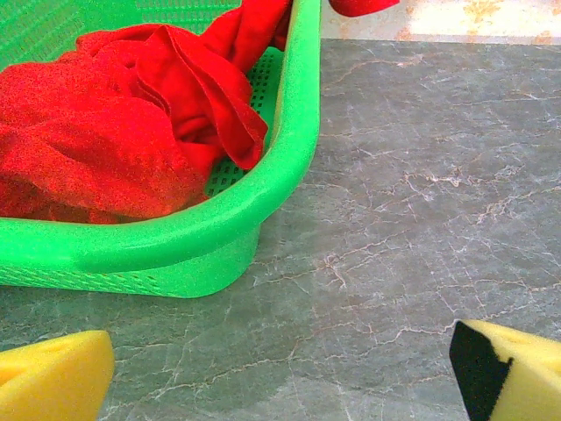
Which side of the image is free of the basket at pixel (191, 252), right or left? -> right
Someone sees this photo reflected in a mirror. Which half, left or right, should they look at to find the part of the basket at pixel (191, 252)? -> right
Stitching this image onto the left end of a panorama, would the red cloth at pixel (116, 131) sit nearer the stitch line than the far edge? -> no
